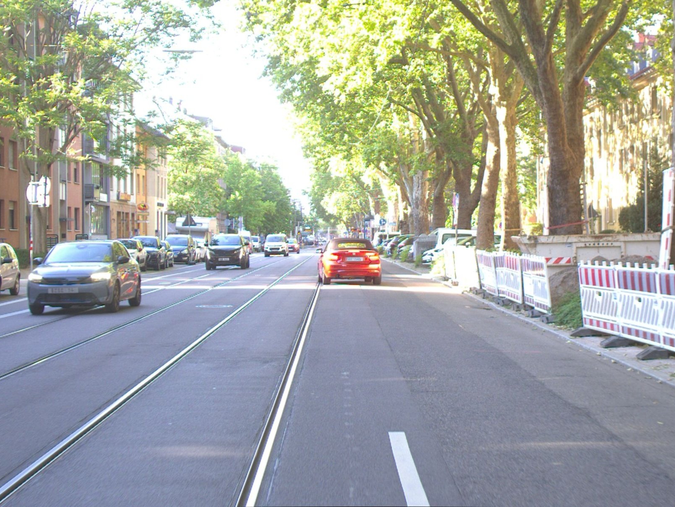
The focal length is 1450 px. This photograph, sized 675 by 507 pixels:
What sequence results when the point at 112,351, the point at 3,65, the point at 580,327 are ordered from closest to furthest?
the point at 112,351
the point at 580,327
the point at 3,65

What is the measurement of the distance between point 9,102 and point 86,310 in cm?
3269

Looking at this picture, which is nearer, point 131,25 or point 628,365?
point 628,365

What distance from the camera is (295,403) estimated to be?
1325cm

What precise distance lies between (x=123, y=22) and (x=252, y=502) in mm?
62245

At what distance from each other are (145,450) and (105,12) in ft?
163

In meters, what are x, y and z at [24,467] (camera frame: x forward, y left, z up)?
(9.60, 2.07, -1.40)

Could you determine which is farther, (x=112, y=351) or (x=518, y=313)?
(x=518, y=313)

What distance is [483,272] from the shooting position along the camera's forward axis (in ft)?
129

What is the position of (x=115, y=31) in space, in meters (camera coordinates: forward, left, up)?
(59.86, 9.19, 9.10)

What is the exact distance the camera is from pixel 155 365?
16.8 m

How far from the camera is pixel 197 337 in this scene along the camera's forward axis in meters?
21.5

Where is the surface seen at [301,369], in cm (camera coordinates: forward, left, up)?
(1675, 42, -133)

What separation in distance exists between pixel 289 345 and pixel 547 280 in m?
8.40

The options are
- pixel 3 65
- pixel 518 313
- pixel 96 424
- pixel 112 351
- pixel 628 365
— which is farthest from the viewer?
pixel 3 65

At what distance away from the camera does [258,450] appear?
405 inches

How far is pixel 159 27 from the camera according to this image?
69.0 meters

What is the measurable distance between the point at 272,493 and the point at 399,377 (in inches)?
275

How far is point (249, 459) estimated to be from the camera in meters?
9.93

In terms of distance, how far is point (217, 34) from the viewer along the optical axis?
63068 mm

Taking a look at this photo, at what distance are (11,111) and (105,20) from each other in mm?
5366

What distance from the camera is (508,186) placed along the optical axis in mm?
57136
